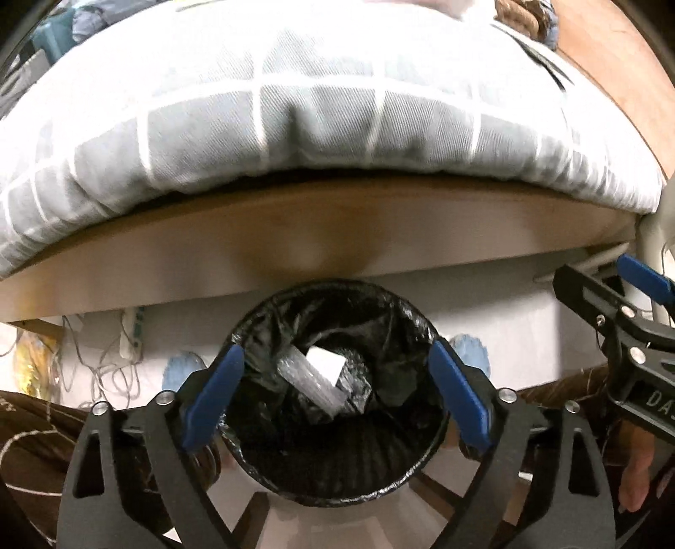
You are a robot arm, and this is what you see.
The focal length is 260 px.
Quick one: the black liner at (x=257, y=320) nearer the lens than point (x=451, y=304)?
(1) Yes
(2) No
1
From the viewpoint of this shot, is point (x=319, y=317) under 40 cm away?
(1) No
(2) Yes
2
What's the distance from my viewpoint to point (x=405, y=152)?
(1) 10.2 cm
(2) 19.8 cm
1
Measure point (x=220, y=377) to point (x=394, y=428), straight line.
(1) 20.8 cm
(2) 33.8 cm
2
